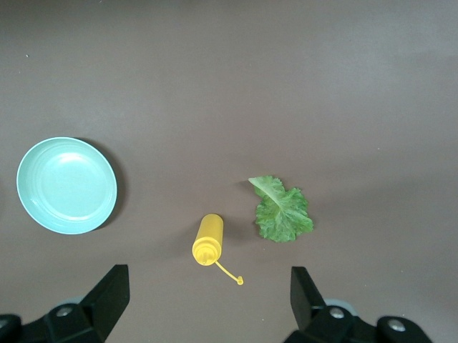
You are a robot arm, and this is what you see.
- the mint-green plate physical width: 197 mm.
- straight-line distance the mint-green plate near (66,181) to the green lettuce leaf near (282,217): 449 mm.
